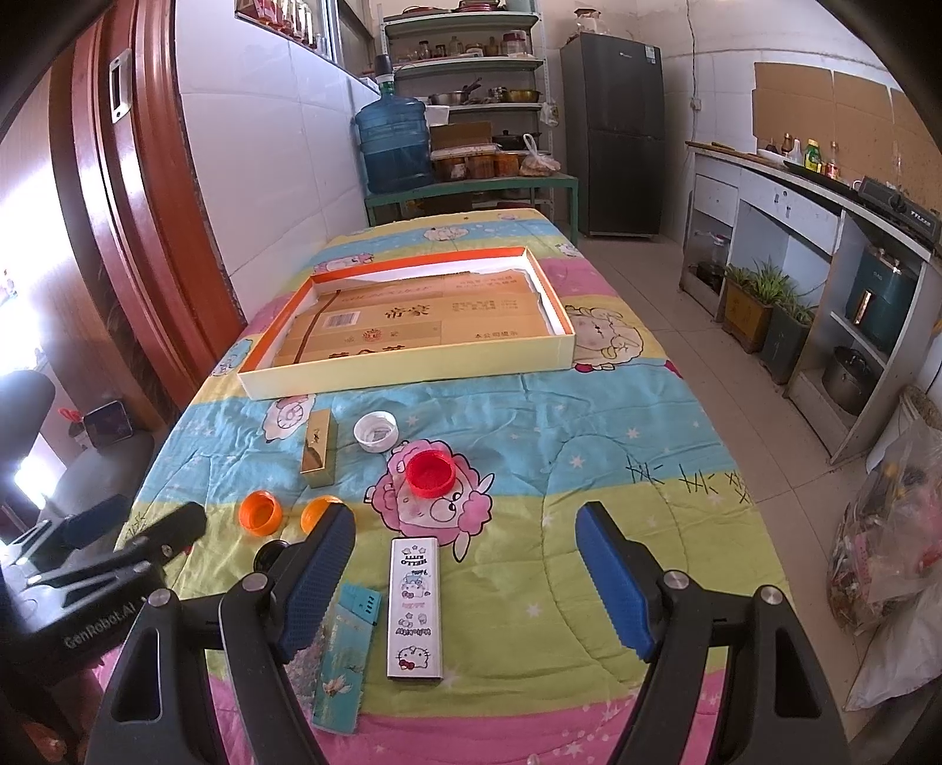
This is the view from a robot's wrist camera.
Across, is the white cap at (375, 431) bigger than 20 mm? yes
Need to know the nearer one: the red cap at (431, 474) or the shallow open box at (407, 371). the red cap
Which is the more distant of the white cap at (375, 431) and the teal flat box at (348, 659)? the white cap
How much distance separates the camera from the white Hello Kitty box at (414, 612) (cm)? 15.4 cm
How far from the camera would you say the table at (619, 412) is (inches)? 9.9 in
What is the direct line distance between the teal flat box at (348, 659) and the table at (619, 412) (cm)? 23.7 cm
